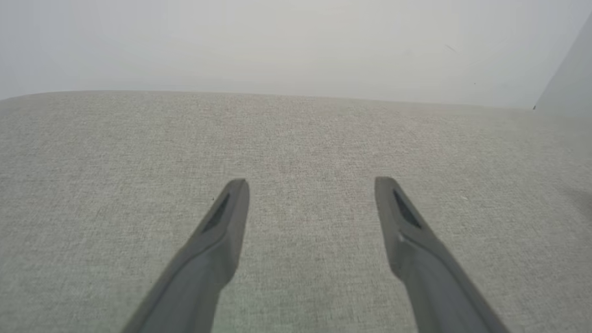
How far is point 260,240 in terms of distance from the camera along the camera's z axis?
20.2 centimetres

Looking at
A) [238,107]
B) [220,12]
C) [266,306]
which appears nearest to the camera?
[266,306]

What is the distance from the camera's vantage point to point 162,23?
46.0cm

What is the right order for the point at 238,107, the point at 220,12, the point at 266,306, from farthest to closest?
the point at 220,12 > the point at 238,107 > the point at 266,306

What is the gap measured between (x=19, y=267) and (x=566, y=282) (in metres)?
0.325

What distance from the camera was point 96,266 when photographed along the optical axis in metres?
0.188

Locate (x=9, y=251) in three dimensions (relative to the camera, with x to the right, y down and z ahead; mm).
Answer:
(-170, 51, 194)

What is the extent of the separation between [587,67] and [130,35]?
0.804 metres

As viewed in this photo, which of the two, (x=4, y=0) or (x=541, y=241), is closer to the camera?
(x=541, y=241)

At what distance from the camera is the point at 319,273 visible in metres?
0.186

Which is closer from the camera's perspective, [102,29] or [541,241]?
[541,241]

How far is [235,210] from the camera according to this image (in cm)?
9.2

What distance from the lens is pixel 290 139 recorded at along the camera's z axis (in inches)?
11.14

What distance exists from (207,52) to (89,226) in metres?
0.364

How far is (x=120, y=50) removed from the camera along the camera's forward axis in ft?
1.585

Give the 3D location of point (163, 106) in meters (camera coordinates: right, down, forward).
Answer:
(-0.138, -0.063, 0.326)

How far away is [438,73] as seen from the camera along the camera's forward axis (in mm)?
554

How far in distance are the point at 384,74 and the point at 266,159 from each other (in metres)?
0.378

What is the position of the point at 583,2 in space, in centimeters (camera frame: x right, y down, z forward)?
(50.7, -28.5, 47.5)

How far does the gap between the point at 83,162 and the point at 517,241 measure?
0.327 m

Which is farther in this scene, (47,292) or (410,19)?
(410,19)

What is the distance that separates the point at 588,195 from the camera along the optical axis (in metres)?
0.245

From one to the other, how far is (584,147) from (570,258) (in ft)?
0.602
